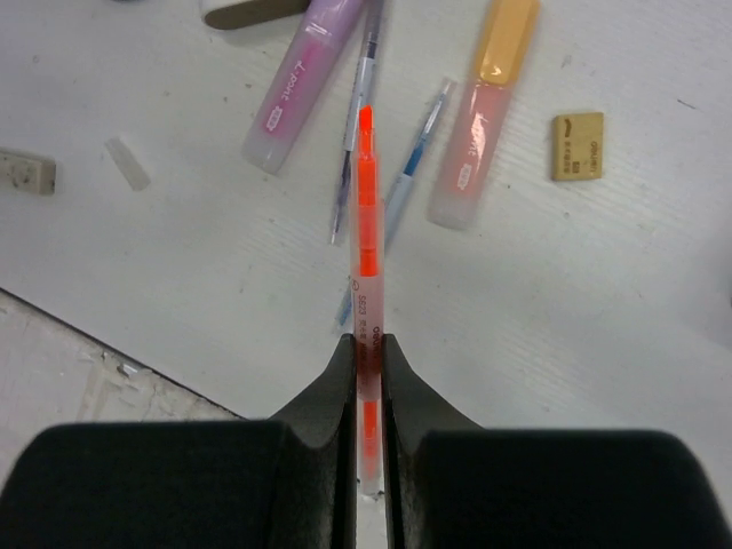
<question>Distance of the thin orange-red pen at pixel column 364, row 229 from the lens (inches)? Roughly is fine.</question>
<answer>I'd estimate 5in.</answer>
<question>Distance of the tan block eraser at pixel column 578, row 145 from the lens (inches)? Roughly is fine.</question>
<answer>I'd estimate 9in.</answer>
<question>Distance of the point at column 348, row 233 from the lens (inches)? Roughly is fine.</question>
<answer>I'd estimate 10in.</answer>
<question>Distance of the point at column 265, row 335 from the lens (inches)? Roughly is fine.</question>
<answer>I'd estimate 11in.</answer>
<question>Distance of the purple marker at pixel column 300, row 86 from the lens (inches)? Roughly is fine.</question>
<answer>I'd estimate 9in.</answer>
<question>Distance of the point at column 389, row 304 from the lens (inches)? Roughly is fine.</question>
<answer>I'd estimate 10in.</answer>
